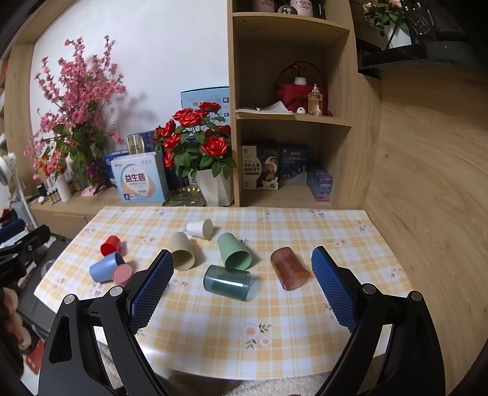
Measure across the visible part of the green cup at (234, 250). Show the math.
Actual size ≈ 6.6 cm
Edges: (223, 262), (242, 243)
Apparent size = √((242 - 223)² + (262 - 243)²) = 27 px
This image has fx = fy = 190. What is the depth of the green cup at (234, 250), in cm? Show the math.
Distance from the camera = focal length · actual size / apparent size = 190 · 6.6 / 27 = 46.4 cm
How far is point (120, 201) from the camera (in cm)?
88.8
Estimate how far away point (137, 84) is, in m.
0.816
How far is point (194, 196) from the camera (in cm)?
88.4
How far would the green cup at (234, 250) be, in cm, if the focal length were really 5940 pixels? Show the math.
Distance from the camera = focal length · actual size / apparent size = 5940 · 6.6 / 27 = 1452.0 cm
